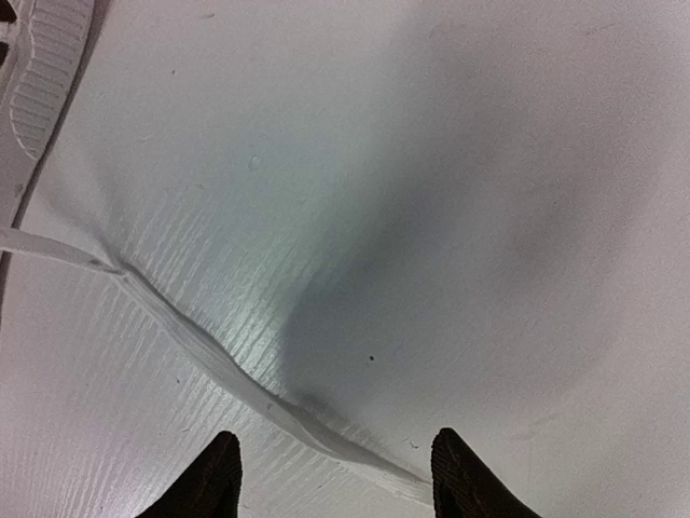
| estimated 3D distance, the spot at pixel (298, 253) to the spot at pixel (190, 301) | 42 mm |
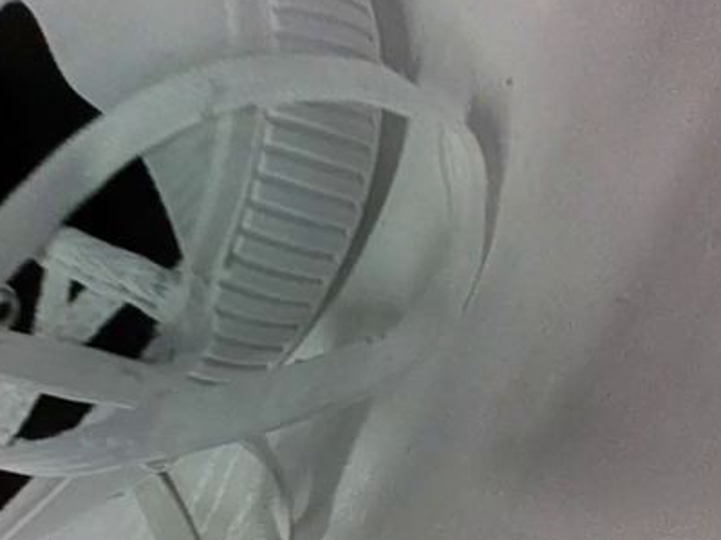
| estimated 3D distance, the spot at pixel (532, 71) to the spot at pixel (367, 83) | 35 mm |
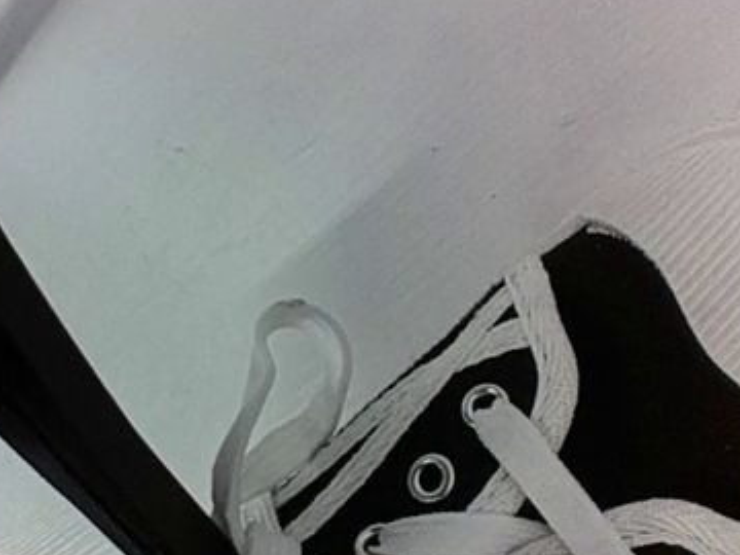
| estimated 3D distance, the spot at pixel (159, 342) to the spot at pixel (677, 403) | 192 mm |
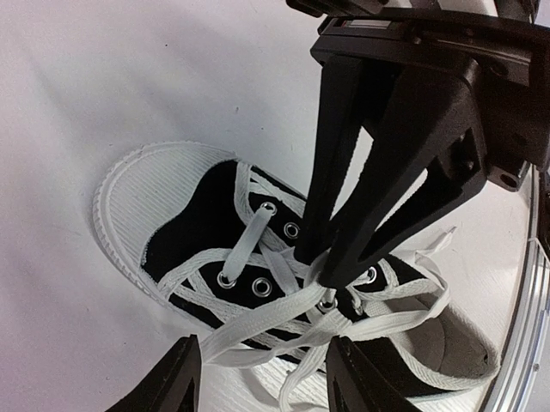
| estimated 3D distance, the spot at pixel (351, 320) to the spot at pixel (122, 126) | 181 mm |
